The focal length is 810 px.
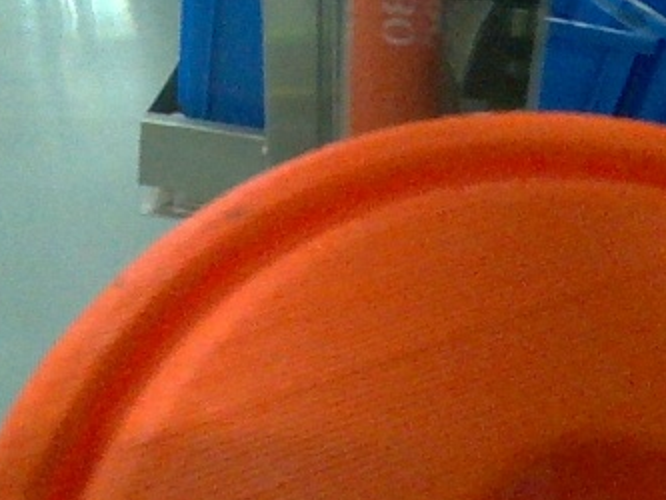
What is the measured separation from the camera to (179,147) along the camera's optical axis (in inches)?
32.32

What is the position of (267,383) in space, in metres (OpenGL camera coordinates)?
(-0.008, -0.015, -0.093)

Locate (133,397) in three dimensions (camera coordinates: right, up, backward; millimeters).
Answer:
(-23, -17, -93)

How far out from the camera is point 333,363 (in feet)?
0.31

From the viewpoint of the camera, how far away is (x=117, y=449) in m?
0.09

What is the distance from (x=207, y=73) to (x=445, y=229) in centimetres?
77.5

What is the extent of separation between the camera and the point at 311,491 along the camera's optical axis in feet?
0.28

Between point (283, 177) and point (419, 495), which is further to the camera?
point (283, 177)

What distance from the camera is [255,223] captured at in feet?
0.35

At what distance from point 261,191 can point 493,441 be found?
0.149 feet

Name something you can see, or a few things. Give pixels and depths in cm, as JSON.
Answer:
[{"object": "big orange ribbed plastic disc", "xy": [483, 473], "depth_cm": 8.9}]

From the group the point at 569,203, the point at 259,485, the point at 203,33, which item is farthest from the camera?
the point at 203,33

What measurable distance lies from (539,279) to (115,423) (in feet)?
0.18

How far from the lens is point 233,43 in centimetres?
82.1

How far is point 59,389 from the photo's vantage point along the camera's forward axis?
0.09m

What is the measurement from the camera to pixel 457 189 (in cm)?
10.9
